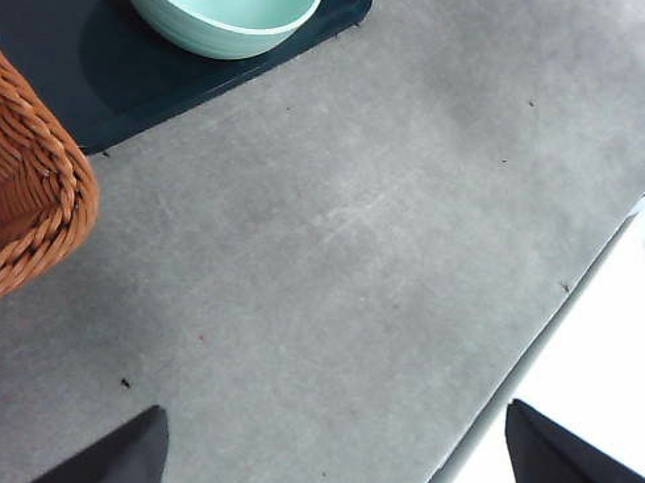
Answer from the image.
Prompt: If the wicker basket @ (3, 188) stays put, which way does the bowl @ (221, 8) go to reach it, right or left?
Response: left

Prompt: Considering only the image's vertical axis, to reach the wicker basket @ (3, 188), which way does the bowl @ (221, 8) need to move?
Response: down

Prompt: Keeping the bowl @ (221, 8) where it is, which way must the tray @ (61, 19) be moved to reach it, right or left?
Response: right

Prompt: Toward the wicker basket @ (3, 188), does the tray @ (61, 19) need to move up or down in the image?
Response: down

